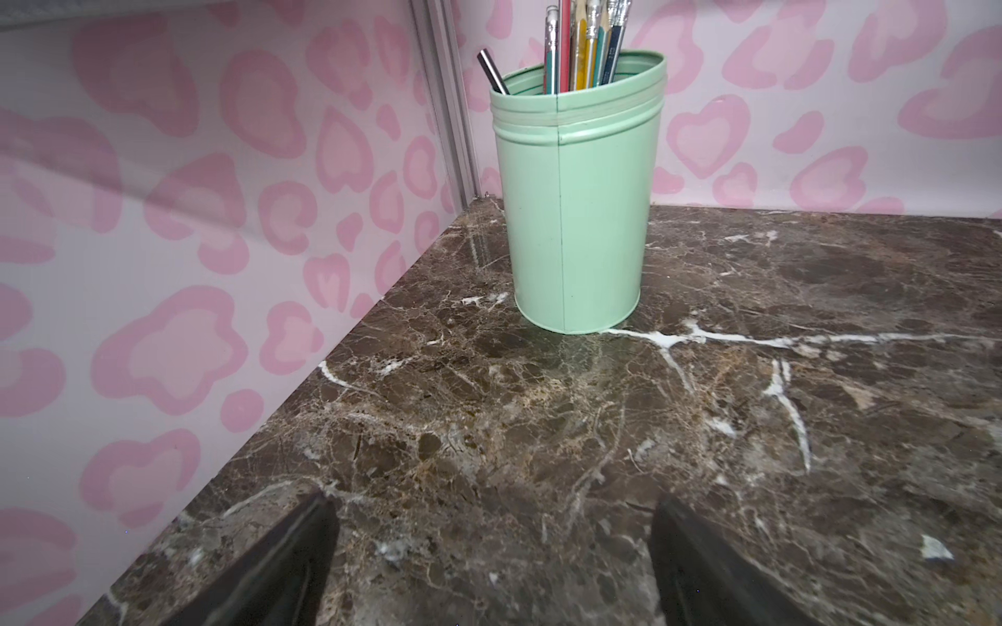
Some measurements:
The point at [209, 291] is 7.4 cm above the countertop.
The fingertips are 9.7 cm off the countertop.
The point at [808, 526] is 0.0 cm above the countertop.
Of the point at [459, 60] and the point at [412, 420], the point at [459, 60] is higher.
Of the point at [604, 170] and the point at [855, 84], the point at [855, 84] is lower.
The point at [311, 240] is 6.2 cm above the countertop.
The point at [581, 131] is 13.9 cm above the countertop.
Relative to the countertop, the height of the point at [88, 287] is 11.5 cm.
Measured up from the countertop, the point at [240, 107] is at 16.9 cm.
